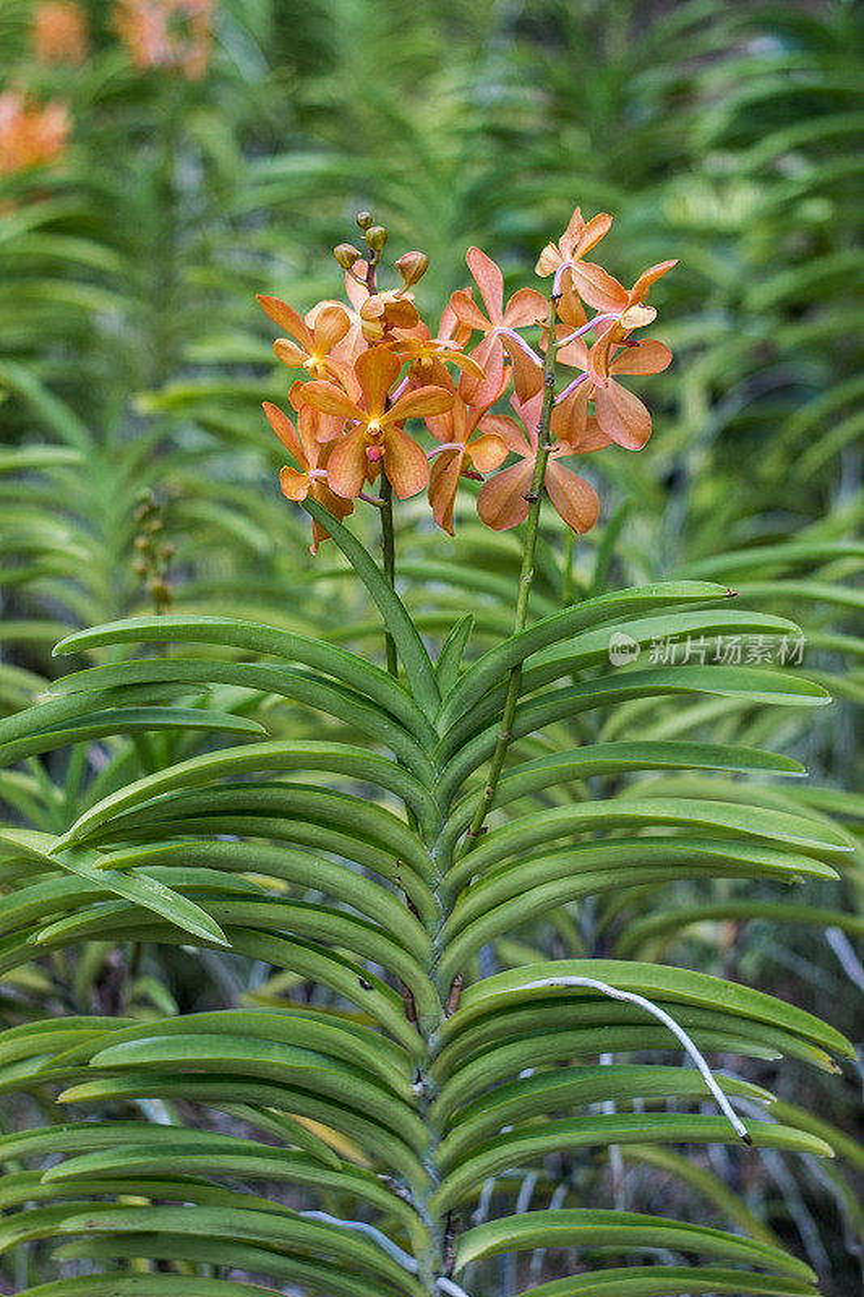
In three-dimensional space, how far apart are the white aerial root at <665, 1022> and the orchid inflorescence at <466, 383>? Around 32.5 centimeters
The green strap-shaped leaf at <649, 819> closer than 110 centimeters to the lens? Write 1 for yes and 0 for no. 1
Given 200 centimeters, is the white aerial root at <665, 1022> nearer the camera than that? Write 1 for yes and 0 for no. 1
Please tell me the depth of the orange orchid flower at <307, 464> as seen from the camera. Around 86.0 centimeters
distance camera the flower spike stem at <526, 584> Around 85.9 centimeters
